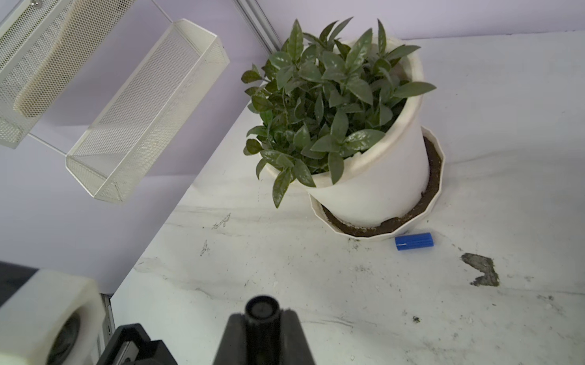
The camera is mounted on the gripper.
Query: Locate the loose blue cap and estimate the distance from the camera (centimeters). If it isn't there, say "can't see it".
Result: (414, 241), 30 centimetres
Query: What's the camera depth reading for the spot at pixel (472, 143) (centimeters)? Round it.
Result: 32 centimetres.
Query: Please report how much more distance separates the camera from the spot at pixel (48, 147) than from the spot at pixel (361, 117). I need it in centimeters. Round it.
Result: 23 centimetres.
